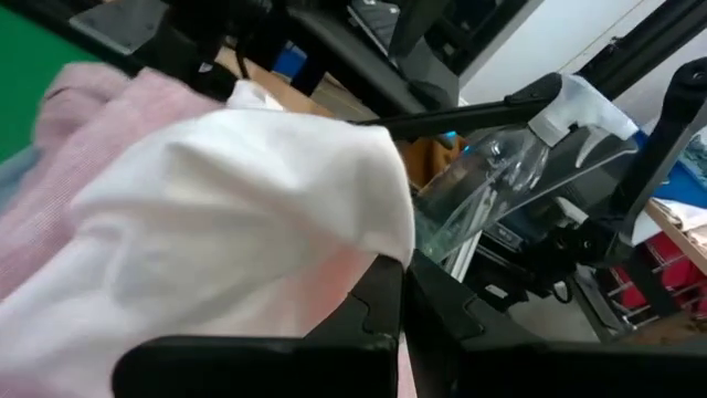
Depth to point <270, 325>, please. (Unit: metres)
0.121 metres

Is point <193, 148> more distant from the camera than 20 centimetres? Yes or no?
No

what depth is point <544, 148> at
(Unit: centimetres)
35.1 centimetres

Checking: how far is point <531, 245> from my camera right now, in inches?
23.4 inches

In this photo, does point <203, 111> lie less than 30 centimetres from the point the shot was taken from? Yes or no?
Yes

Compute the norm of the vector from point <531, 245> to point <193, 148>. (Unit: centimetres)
60.0 centimetres

